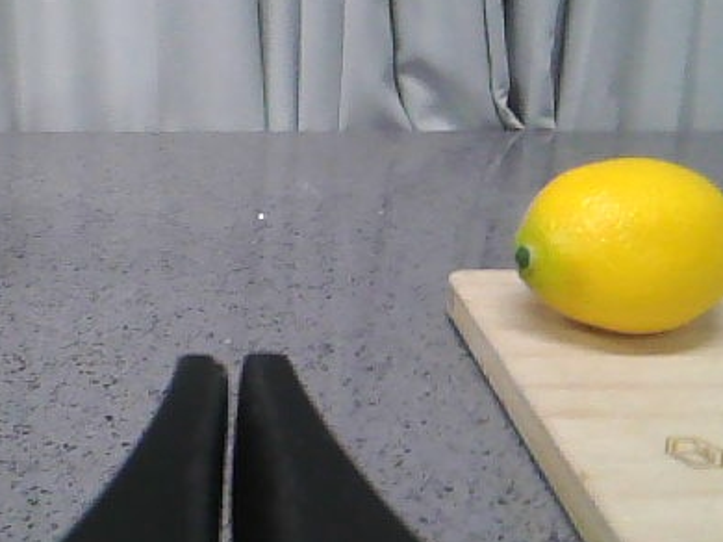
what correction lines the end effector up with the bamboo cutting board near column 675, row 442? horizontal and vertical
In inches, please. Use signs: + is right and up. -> +5.4, -4.2
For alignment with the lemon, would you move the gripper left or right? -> right
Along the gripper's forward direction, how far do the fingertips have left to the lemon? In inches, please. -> 7.5
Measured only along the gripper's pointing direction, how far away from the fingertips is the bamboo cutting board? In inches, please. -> 5.2
